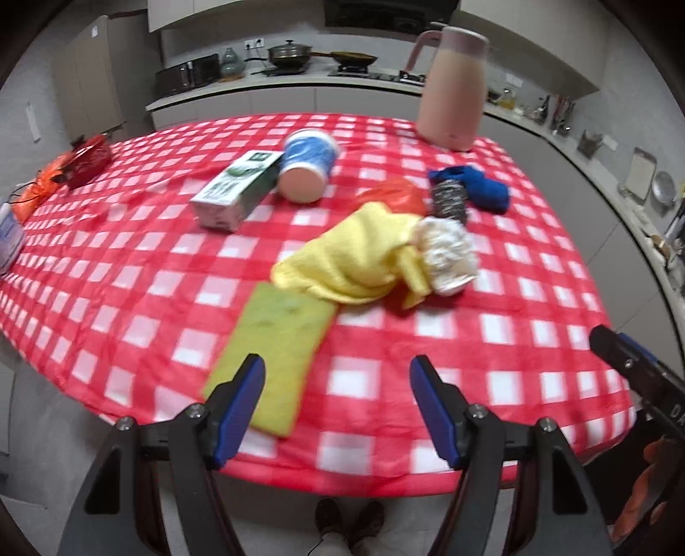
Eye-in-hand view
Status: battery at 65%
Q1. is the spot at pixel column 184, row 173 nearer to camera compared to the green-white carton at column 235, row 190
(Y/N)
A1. N.

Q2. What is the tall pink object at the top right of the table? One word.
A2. Pitcher

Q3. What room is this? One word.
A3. Kitchen

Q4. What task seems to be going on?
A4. A gripper seems to be about to handle or tidy the items on the table.

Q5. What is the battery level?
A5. The battery level is 65%.

